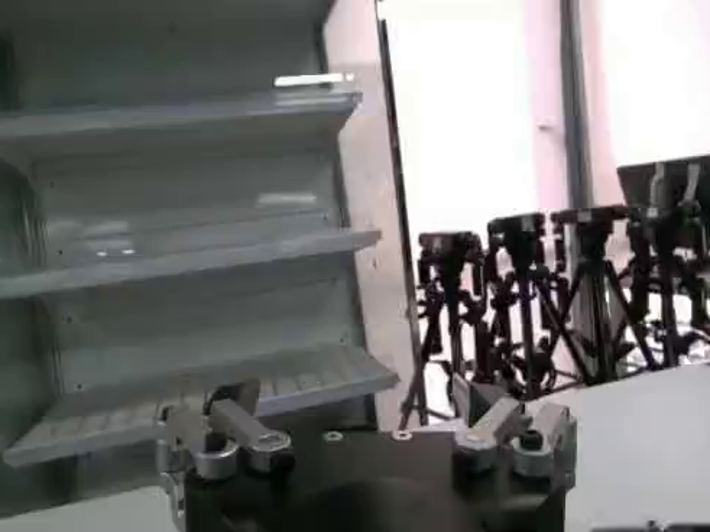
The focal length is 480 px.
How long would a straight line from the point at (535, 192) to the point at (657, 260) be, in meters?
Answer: roughly 0.547 meters
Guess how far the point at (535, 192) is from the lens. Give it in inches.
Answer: 79.4 inches.
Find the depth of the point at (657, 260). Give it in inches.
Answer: Approximately 63.9 inches.
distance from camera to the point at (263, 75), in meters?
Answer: About 1.511 meters.
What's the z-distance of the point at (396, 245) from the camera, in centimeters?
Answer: Looks like 111.8 centimeters.
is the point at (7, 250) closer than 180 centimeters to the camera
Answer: yes
